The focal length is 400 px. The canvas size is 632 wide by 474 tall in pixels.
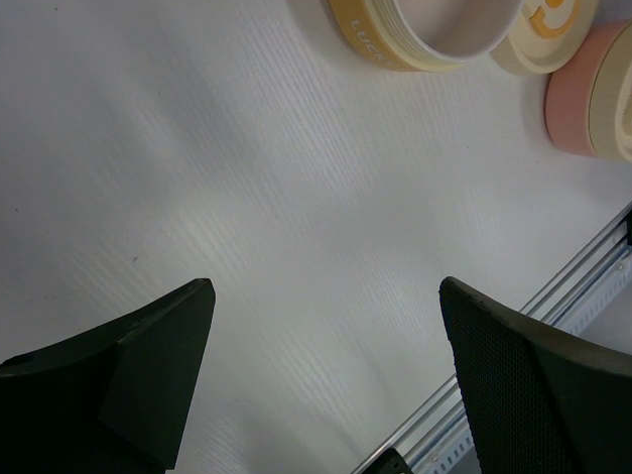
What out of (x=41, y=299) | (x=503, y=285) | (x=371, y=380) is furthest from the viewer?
(x=503, y=285)

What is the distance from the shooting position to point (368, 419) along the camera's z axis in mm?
368

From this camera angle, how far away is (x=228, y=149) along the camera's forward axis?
23.1 cm

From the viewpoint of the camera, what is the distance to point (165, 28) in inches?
7.79

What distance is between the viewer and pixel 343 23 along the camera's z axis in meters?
0.229

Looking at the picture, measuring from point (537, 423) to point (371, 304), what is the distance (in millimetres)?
246

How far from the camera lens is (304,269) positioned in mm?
282

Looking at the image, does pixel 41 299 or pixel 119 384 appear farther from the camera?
pixel 41 299

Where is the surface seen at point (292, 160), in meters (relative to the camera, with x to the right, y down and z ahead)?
(-0.015, -0.049, 0.253)

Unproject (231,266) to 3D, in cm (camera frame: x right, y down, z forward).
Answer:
(-5.4, 1.9, 25.4)

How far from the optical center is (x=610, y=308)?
1.839 feet

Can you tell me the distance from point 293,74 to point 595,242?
45.0 cm

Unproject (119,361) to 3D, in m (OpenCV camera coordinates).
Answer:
(-0.042, 0.027, 0.085)

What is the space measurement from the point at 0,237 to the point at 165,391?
0.145 meters

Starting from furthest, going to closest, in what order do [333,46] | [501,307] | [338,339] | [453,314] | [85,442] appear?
[338,339], [333,46], [453,314], [501,307], [85,442]

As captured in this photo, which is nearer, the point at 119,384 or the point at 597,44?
the point at 119,384

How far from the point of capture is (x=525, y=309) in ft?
1.469

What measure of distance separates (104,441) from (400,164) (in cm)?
26.0

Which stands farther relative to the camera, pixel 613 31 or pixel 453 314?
pixel 613 31

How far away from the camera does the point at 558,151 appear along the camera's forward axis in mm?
390

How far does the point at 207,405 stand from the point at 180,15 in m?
0.244

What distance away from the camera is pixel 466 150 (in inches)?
12.83

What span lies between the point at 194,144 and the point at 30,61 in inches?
3.12
